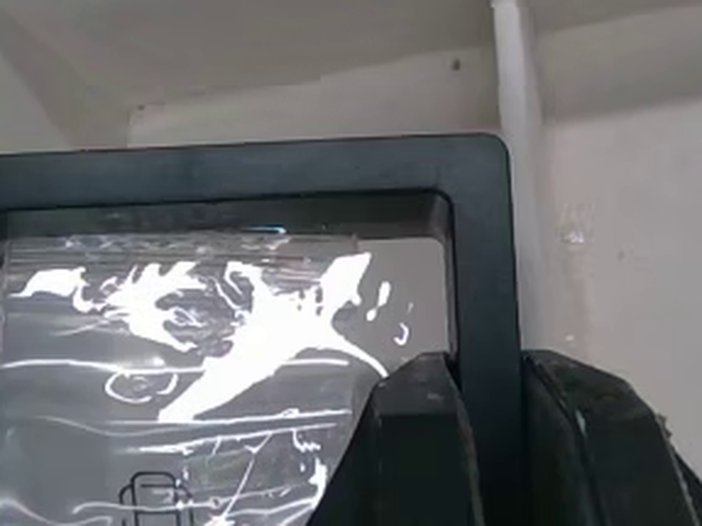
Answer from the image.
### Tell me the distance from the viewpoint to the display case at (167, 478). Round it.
Estimated at 10 centimetres.

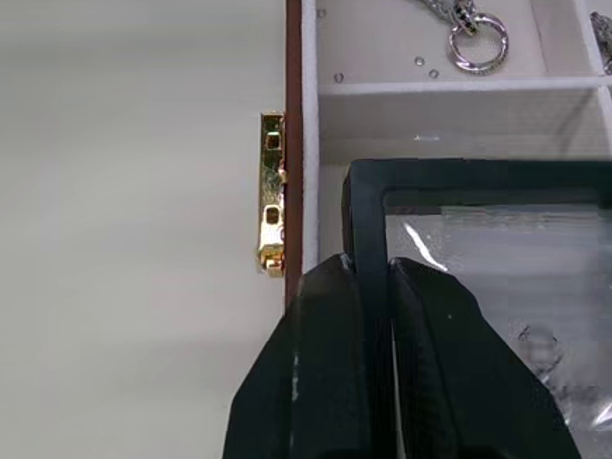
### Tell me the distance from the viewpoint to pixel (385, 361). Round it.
Estimated at 9 centimetres.

